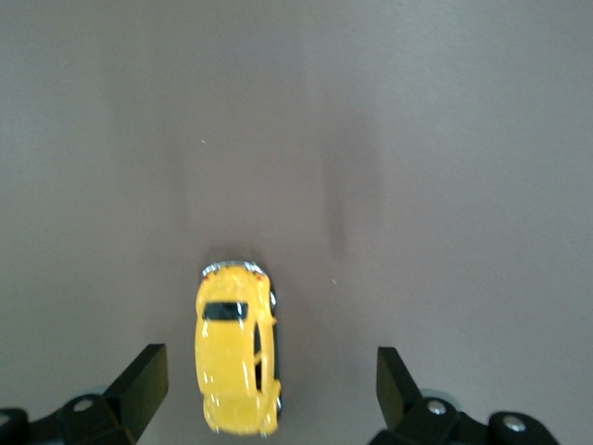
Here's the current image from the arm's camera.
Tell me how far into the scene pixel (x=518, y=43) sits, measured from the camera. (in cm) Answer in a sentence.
The camera is separated from pixel (x=518, y=43) by 19.1cm.
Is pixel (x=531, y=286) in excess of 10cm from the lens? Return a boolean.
True
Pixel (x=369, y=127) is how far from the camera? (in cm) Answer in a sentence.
The depth of pixel (x=369, y=127) is 20.6cm.
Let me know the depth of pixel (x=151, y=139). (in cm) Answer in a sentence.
Pixel (x=151, y=139) lies at roughly 22.4cm from the camera.
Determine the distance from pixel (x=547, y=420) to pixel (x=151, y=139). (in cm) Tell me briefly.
Straight-line distance, pixel (x=547, y=420) to pixel (x=151, y=139): 29.5cm.
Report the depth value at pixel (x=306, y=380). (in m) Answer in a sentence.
The distance from the camera to pixel (x=306, y=380) is 0.230m.
